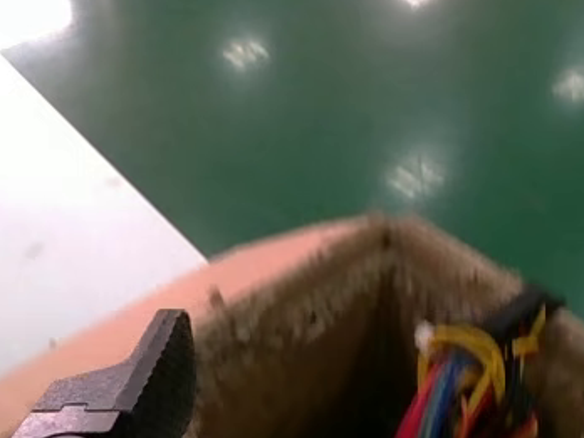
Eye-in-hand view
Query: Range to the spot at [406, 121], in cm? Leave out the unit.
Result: 188
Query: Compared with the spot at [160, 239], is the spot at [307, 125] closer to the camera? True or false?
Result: false
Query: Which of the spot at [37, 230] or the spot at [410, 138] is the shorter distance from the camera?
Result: spot at [37, 230]
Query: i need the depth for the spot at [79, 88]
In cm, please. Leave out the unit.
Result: 198
